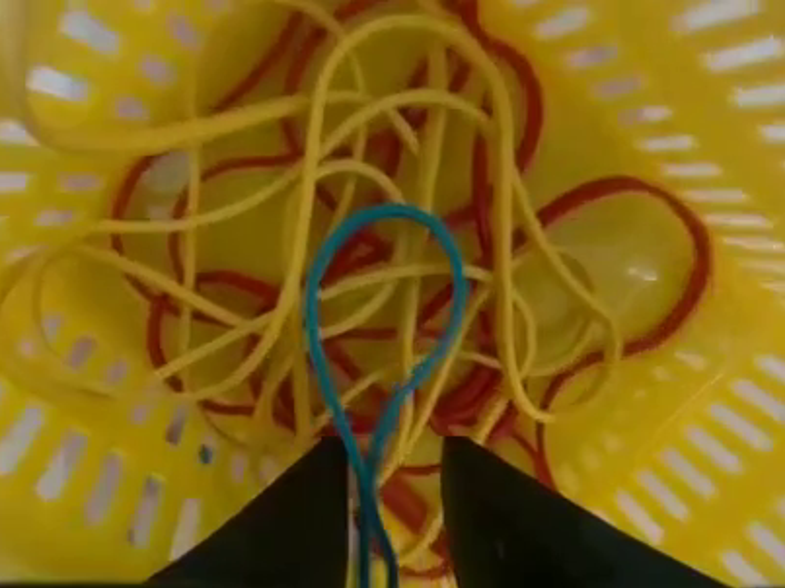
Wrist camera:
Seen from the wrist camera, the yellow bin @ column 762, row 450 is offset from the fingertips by 73 mm right.
